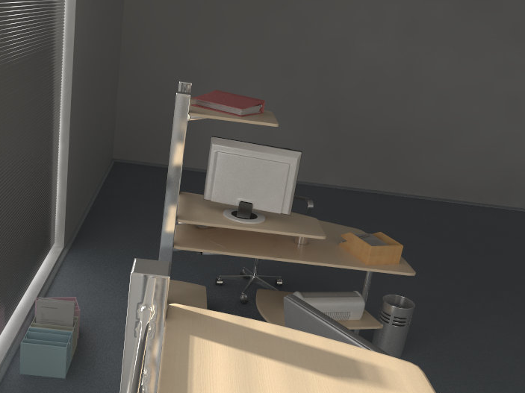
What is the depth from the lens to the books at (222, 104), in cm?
365.9
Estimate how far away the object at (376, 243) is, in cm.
394.5
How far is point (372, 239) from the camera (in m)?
3.95
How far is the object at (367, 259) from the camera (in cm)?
396.6
